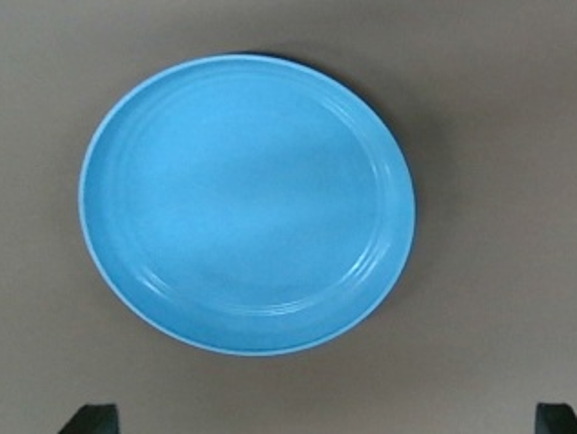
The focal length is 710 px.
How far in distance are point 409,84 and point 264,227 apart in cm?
12.7

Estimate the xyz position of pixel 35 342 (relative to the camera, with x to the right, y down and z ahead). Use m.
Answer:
(-0.167, 0.082, 0.503)

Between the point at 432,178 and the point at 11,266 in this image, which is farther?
the point at 11,266

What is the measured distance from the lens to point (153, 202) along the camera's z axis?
44.5 cm

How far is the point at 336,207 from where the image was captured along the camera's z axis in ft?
1.429

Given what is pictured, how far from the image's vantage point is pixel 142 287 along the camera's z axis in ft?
1.505

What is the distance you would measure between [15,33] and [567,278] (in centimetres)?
37.1

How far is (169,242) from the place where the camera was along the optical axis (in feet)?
1.494

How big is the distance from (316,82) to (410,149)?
7.5 cm

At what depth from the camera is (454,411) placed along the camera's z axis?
507mm

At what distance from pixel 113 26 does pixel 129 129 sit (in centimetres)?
6.0

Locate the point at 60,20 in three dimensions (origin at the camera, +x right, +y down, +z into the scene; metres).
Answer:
(-0.127, -0.111, 0.405)

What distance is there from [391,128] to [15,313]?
0.277 m

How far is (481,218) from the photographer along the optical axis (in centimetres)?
44.0

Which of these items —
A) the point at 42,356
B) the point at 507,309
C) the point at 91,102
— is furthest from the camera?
the point at 42,356

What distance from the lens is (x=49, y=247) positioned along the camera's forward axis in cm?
47.0

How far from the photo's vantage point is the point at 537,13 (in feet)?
1.247

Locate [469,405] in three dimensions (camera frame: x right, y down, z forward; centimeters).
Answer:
(13.0, 13.5, 50.5)

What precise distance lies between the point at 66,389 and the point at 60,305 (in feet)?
0.222

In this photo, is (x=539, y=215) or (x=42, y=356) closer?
(x=539, y=215)

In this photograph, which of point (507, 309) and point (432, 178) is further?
point (507, 309)

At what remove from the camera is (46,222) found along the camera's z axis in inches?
18.18

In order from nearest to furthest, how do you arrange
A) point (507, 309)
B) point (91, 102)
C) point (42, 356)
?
point (91, 102) → point (507, 309) → point (42, 356)
